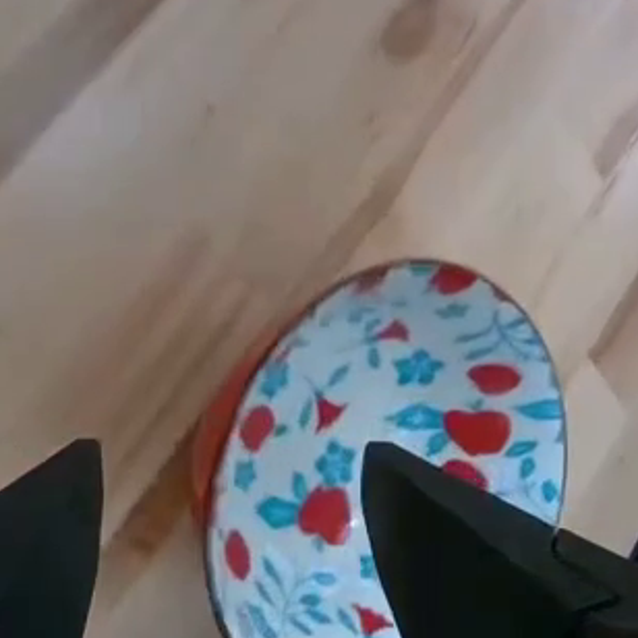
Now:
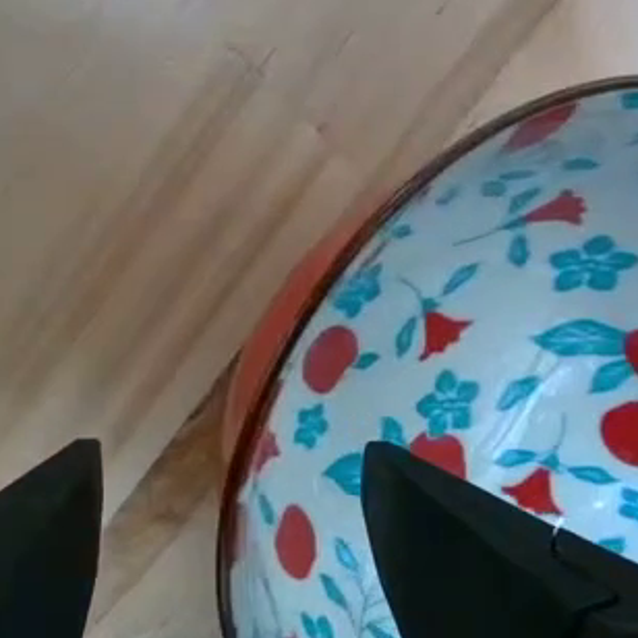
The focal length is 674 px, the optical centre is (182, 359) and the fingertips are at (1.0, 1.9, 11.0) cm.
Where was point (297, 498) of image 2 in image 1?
[237, 525]
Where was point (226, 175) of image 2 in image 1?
[189, 305]
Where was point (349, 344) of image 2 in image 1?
[268, 419]
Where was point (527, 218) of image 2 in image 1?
[376, 336]
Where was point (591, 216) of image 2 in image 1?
[413, 336]
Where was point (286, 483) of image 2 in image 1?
[231, 514]
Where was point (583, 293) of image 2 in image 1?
[415, 386]
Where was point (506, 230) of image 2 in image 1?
[364, 344]
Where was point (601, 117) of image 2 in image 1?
[402, 278]
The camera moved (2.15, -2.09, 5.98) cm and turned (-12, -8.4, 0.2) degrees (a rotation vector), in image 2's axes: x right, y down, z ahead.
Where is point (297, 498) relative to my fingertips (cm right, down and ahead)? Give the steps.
Same point in image 1: (237, 525)
Lens distortion: small
With the camera's turn undone = (237, 525) rotated by (12, 8.4, -0.2) degrees = (336, 382)
Shift in y = 382 - 498 = -116 px
Pixels from centre = 382 - 359 = 23 px
Depth = (focal length * move down - pixels from centre * move ahead) / shift = (674 * (-2.09) - 23 * 5.98) / (-116) = (-1408.66 - 137.54) / (-116) = -1546.2 / (-116) = 13.3 cm
Right of the camera = (x - centre x) * depth / focal length = (297 - 182) * 13.3 / 674 = 2.3 cm
Down from the camera = (y - centre y) * depth / focal length = (498 - 359) * 13.3 / 674 = 2.7 cm
Offset = (right, down, depth) - fingertips = (2.3, 2.7, 13.3) - (1.0, 1.9, 11.0) = (1.3, 0.8, 2.3) cm
If I closed now, would that point be between the fingertips? no
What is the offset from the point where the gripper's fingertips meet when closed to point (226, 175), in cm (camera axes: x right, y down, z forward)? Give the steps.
Same point in image 1: (189, 305)
Lens distortion: small
With the camera's turn undone = (189, 305) rotated by (12, 8.4, -0.2) degrees = (291, 156)
Shift in x = 291 - 226 = 65 px
Pixels from centre = 291 - 182 = 109 px
Depth = (focal length * move right - pixels from centre * move ahead) / shift = (674 * 2.15 - 109 * 5.98) / 65 = (1449.1 - 651.82) / 65 = 797.28 / 65 = 12.3 cm
Right of the camera = (x - centre x) * depth / focal length = (226 - 182) * 12.3 / 674 = 0.8 cm
Down from the camera = (y - centre y) * depth / focal length = (175 - 359) * 12.3 / 674 = -3.4 cm
Offset = (right, down, depth) - fingertips = (0.8, -3.4, 12.3) - (1.0, 1.9, 11.0) = (-0.2, -5.3, 1.3) cm
If I closed now, would that point be between the fingertips? no
